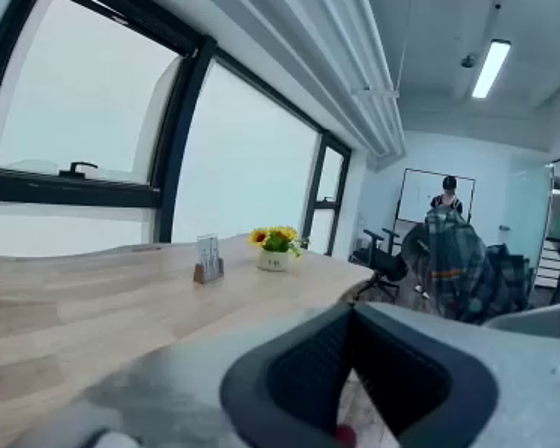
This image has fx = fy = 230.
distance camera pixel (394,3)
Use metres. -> About 1.430 m
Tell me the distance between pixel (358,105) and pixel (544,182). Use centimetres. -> About 353.2 cm
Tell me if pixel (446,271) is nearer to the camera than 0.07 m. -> No
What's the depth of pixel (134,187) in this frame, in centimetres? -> About 106.8 cm
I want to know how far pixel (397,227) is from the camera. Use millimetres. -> About 3375 mm
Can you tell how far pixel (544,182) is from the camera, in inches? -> About 80.3 in
